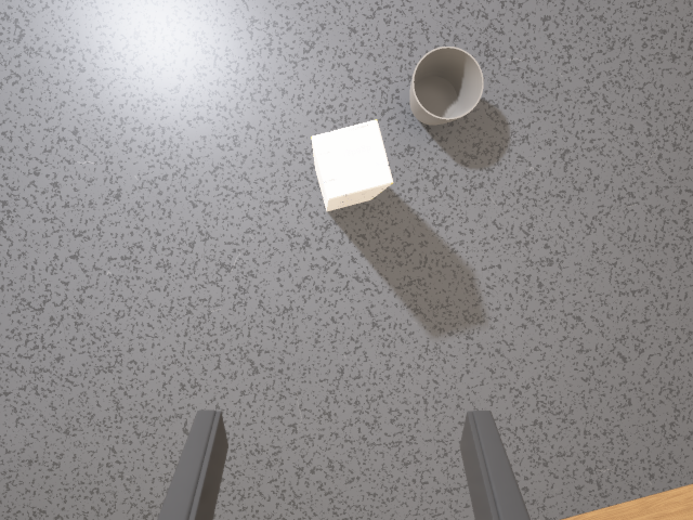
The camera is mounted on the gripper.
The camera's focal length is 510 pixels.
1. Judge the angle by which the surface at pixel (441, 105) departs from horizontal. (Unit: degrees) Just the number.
0
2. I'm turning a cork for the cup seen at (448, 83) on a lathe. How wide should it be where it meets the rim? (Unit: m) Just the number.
0.05
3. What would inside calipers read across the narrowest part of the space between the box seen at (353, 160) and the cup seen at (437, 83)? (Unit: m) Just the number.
0.05
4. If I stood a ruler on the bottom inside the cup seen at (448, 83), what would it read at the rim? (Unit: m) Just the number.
0.05
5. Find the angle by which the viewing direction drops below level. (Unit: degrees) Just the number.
86
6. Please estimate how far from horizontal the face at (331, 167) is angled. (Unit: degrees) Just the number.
0
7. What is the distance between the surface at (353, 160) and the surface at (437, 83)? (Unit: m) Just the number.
0.17
